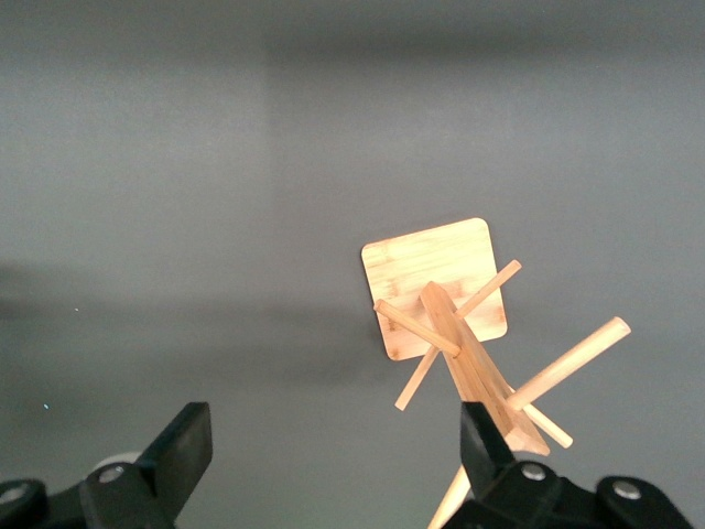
The spot at x=616, y=92 is at a depth of 50.8 cm.
distance from the spot at x=243, y=317 to the spot at x=199, y=337 is roughly 6.9 cm
In the comparison between the spot at x=50, y=505 and the spot at x=444, y=44, the closer to the camera is the spot at x=50, y=505.
From the lens, the spot at x=199, y=337 is about 57.9 cm away.
The z-distance from the camera to the spot at x=49, y=41 is 51.4 cm.
